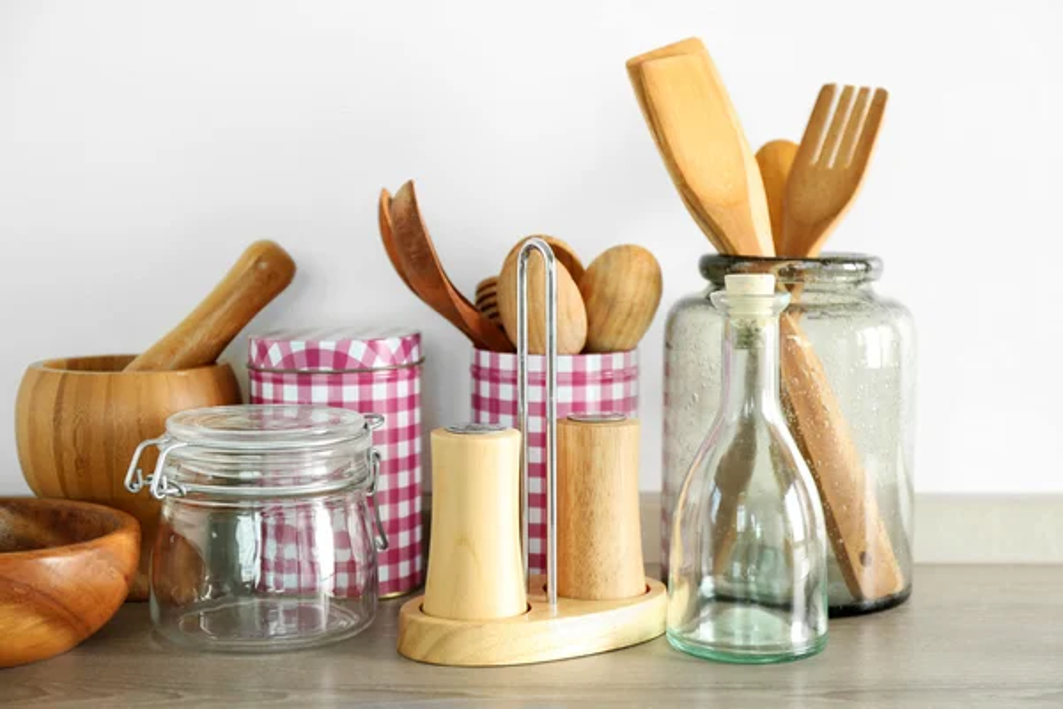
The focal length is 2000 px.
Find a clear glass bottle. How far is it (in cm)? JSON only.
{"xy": [750, 509], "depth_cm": 97.5}
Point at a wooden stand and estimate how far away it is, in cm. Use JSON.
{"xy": [491, 536], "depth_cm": 96.2}
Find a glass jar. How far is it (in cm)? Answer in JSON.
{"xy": [849, 381], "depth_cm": 104.0}
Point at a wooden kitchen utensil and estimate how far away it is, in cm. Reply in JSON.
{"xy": [799, 362], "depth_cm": 101.9}
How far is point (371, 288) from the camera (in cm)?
114.8
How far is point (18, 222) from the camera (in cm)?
115.1
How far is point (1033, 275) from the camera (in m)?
1.15
